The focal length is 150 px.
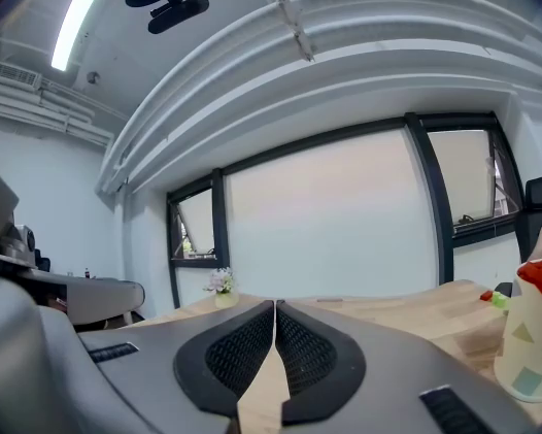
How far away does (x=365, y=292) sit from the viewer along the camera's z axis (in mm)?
860

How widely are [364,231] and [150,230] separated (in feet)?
6.820

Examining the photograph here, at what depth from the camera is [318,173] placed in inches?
42.68

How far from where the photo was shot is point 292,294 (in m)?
1.073

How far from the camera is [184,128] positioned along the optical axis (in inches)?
42.66

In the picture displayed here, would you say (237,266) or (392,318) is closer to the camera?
(392,318)

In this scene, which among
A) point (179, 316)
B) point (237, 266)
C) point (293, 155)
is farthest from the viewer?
point (237, 266)

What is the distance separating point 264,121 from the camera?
0.930 m

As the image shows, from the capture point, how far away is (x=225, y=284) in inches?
25.60

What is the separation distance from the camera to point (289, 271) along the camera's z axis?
3.622ft

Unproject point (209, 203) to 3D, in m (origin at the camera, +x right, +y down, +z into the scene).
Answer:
(-0.642, -0.142, 1.571)

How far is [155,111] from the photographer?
2.715ft

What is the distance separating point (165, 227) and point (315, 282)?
5.822ft

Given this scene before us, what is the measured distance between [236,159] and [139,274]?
1.863 metres

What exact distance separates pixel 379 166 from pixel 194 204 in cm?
181.7

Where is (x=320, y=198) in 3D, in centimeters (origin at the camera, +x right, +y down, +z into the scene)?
(35.2, -13.2, 106.1)

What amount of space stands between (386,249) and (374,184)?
17.37 inches

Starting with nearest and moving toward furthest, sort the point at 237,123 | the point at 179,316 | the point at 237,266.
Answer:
the point at 179,316 → the point at 237,123 → the point at 237,266

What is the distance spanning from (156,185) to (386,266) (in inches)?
89.53

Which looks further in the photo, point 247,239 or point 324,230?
point 247,239

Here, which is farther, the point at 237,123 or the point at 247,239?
the point at 247,239

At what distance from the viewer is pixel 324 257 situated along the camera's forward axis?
39.68 inches

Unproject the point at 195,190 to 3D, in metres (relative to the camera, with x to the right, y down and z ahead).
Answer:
(-0.801, -0.286, 1.551)
